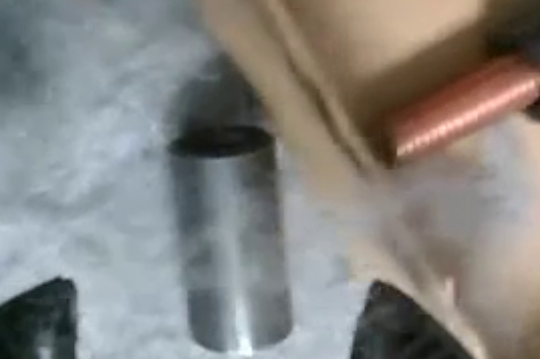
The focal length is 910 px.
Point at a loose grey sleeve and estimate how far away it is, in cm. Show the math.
Pixel: (228, 238)
Endpoints: (220, 128), (244, 353)
Size in pixels = √((244 - 220)² + (353 - 128)²) = 226 px
Real size ≈ 3.8 cm
Distance = focal length · real size / size in pixels = 910 · 3.8 / 226 = 15.3 cm
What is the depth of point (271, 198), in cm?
15.5
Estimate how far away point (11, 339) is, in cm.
11.1
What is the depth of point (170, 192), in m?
0.157
